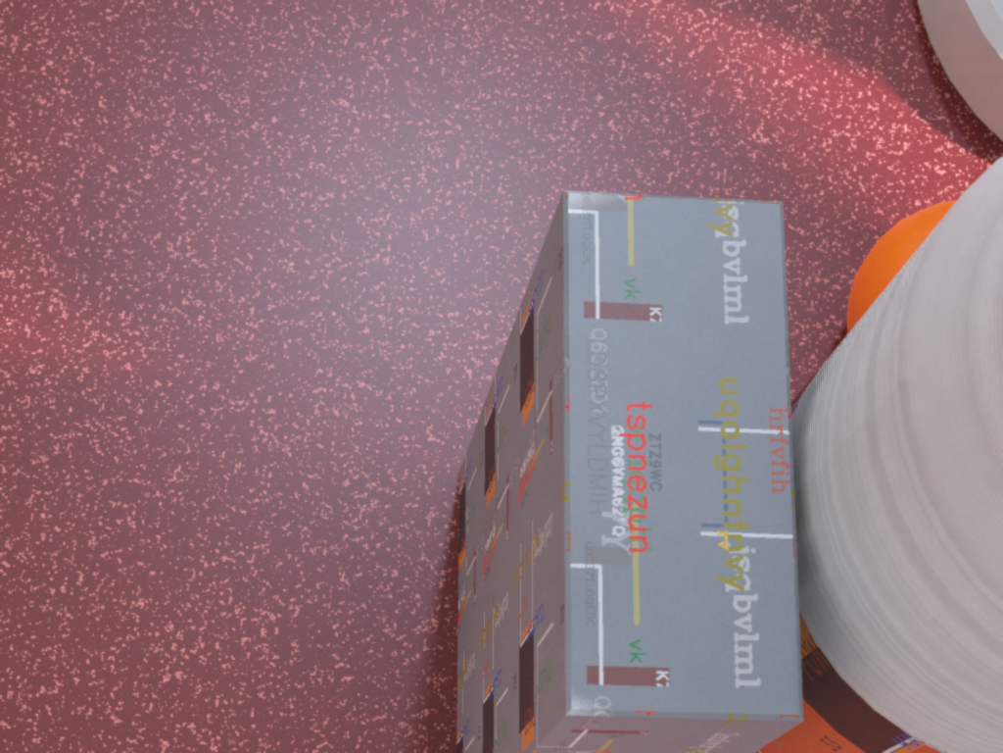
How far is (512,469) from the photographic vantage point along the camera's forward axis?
0.42 m

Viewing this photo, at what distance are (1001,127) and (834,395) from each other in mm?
250

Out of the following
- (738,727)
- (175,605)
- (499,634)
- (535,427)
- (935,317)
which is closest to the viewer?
(935,317)

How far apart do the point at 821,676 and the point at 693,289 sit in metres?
0.07

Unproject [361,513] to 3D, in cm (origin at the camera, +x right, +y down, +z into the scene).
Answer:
(-3.4, 3.3, 52.7)

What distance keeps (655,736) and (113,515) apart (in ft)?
0.66

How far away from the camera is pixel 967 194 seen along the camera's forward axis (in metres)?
0.31

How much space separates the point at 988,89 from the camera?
56.5 centimetres

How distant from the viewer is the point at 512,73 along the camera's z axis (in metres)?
0.57

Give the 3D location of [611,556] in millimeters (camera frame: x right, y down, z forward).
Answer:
(18, 29, 347)

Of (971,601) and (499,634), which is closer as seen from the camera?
(971,601)

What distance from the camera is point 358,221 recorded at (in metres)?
0.55

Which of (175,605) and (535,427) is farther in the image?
(175,605)

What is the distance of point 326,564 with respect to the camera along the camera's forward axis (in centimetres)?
52.2

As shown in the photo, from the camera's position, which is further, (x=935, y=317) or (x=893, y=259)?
(x=893, y=259)

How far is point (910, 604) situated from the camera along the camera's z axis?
325 mm

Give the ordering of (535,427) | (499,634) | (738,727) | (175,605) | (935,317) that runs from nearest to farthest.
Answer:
(935,317)
(738,727)
(535,427)
(499,634)
(175,605)

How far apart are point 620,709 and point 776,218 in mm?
89

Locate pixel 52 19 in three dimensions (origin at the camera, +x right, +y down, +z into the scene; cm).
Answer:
(-11.6, -9.2, 55.8)

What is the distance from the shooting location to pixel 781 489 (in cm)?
35.4

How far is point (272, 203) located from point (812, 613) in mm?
231

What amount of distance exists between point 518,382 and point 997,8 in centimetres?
20.6

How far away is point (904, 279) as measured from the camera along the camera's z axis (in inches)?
12.61
